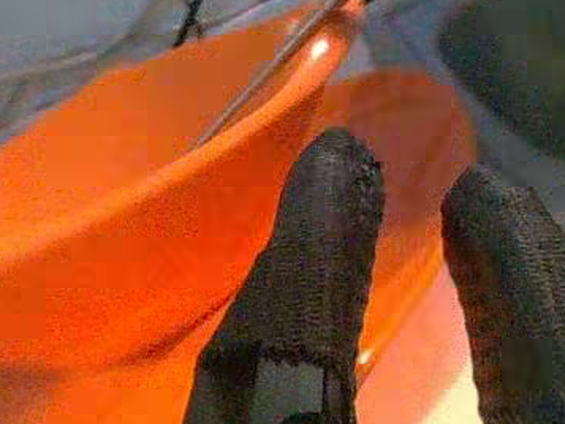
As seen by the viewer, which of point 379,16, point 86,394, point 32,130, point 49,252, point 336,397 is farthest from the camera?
point 379,16

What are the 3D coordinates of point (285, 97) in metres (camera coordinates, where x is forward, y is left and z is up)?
(0.152, -0.001, 0.027)

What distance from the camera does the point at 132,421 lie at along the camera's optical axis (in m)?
0.185

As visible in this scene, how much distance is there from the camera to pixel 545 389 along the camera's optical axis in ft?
0.204

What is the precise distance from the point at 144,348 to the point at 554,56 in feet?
1.183

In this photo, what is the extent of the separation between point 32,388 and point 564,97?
0.381 m

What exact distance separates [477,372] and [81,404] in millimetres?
149

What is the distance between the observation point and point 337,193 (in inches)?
3.49

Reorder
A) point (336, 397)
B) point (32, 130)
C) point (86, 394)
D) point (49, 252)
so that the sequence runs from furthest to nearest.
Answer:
1. point (32, 130)
2. point (86, 394)
3. point (49, 252)
4. point (336, 397)

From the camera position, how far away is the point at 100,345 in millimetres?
187

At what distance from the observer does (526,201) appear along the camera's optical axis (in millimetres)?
81

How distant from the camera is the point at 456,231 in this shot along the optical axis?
9.0 cm

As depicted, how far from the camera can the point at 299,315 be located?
6.7 cm

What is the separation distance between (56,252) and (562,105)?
39.7 centimetres

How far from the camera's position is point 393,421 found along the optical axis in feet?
0.451

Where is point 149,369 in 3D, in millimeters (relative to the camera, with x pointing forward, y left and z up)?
(199, 39, -46)

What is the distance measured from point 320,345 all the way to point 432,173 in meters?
0.142

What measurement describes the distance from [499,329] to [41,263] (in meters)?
0.094

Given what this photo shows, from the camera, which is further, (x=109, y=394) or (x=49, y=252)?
(x=109, y=394)

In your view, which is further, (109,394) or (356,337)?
(109,394)

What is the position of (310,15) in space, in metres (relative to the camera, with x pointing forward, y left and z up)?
(0.181, -0.008, 0.057)

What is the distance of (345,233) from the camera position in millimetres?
82
